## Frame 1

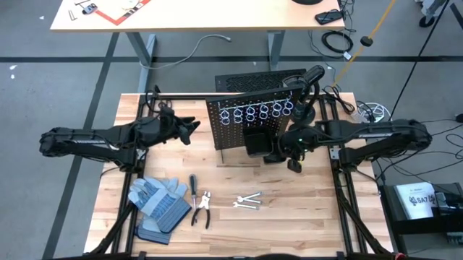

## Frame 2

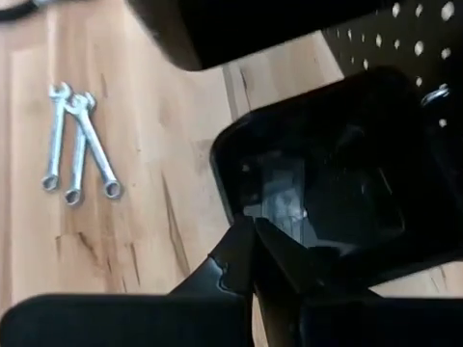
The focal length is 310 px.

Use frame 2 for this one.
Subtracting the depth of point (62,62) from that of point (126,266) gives -5.9 cm.
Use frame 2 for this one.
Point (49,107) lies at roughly 31.0 cm from the camera.
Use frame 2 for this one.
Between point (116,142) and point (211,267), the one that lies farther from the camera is point (116,142).
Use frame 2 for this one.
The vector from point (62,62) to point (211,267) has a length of 33.7 cm.
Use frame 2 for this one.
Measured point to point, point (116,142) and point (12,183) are 11.2 cm apart.
